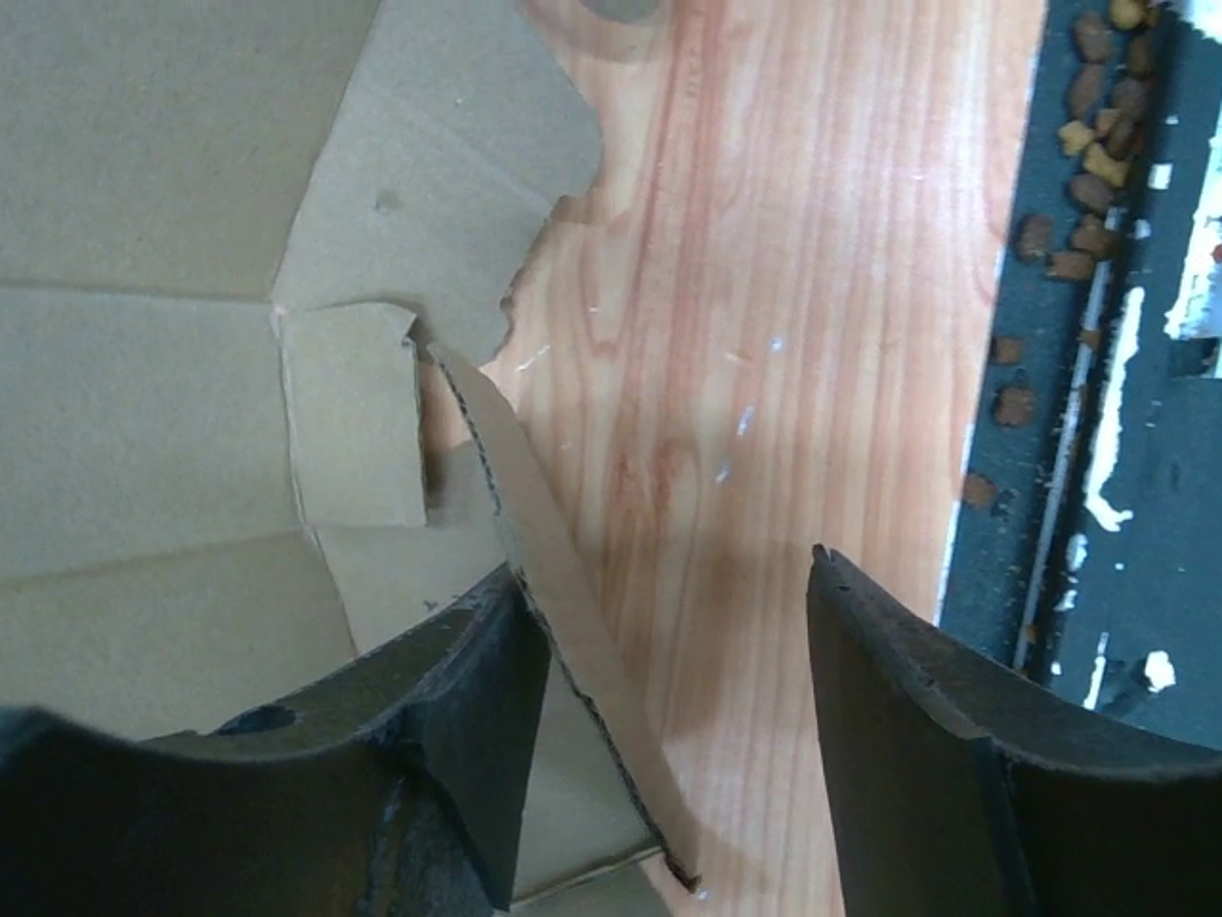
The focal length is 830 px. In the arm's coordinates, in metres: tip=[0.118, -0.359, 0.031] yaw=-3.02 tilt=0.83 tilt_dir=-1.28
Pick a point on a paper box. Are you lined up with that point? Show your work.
Paper box: at (216, 195)
Where the gripper would land if lowered vertically: (699, 544)
Gap right in the image ≈ -0.088 m
Gap up in the image ≈ 0.067 m
Image right, in the arm's axes = (cos(yaw), sin(yaw)) = (cos(-3.02), sin(-3.02)) = (-0.993, -0.121)
Image up, in the arm's axes = (-sin(yaw), cos(yaw)) = (0.121, -0.993)
Move = gap right · image right + gap up · image up = -0.088 · (-0.993, -0.121) + 0.067 · (0.121, -0.993) = (0.095, -0.056) m
New position = tip + move = (0.118, -0.359) + (0.095, -0.056) = (0.213, -0.415) m
Distance to move = √(0.095² + (-0.056)²) = 0.110 m
Lined up (within 0.02 m)? 0.110 ≥ 0.02, so no
